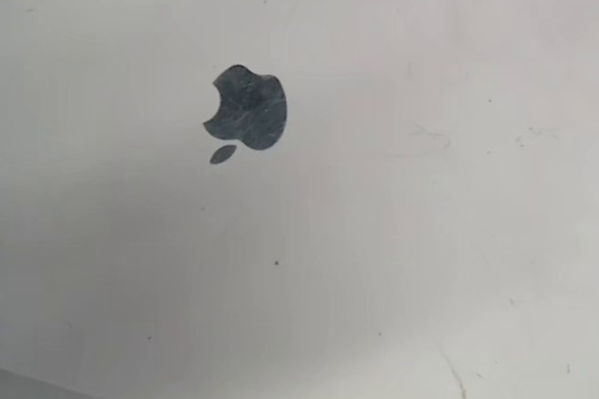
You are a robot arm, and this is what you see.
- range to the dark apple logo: 23.4 cm
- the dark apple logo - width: 2.6 cm
